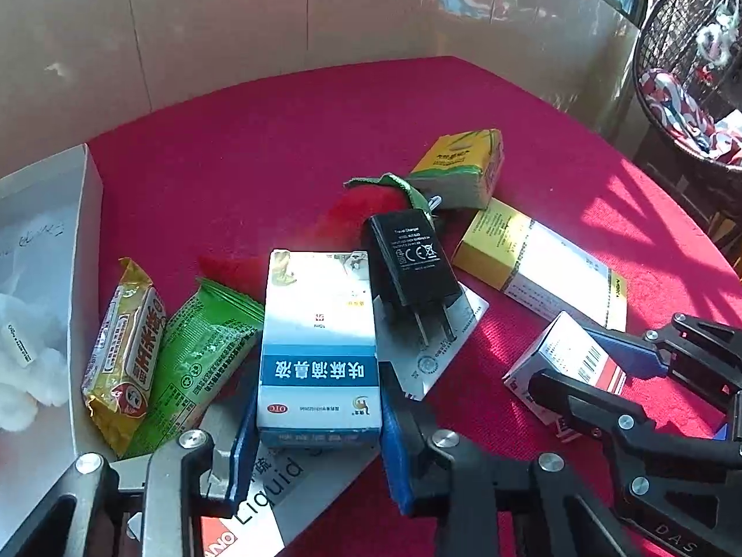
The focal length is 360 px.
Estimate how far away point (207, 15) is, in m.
0.281
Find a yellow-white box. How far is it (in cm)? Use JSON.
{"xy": [540, 268], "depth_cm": 17.6}
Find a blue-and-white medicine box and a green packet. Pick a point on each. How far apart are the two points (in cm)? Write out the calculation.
Blue-and-white medicine box: pixel (318, 349), depth ≈ 10.9 cm
Green packet: pixel (201, 349), depth ≈ 15.2 cm
Difference in the image plane ≈ 5.3 cm
Depth difference = 15.2 - 10.9 = 4.3 cm
Straight-line distance = sqrt(difference in the image plane^2 + depth difference^2) = sqrt(5.3^2 + 4.3^2) = 6.8 cm
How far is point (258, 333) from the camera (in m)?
0.155
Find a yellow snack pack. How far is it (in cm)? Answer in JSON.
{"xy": [126, 349], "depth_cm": 13.2}
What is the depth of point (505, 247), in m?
0.184
